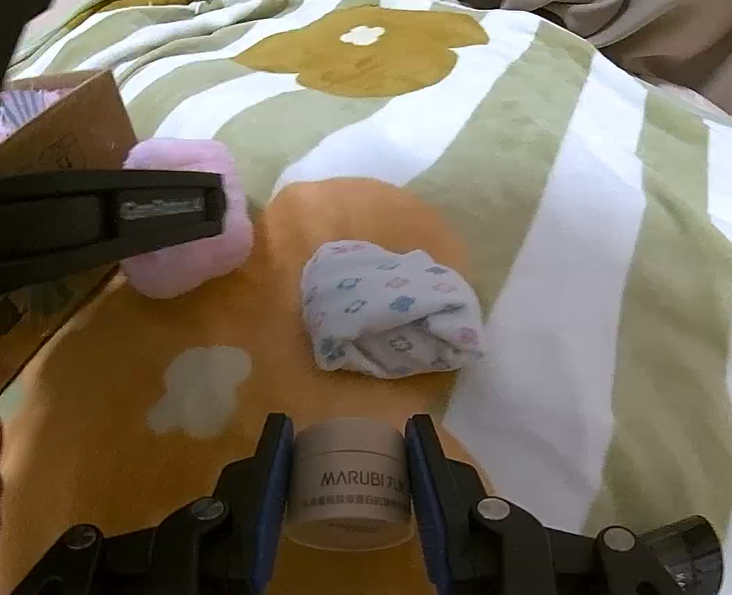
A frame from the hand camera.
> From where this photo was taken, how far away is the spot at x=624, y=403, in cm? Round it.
15 cm.
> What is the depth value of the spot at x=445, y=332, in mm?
147 mm.
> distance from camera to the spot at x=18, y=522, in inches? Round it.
5 in.
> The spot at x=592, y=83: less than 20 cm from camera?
No.
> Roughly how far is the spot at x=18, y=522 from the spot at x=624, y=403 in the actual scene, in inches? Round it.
10 in.
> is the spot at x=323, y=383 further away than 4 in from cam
Yes.
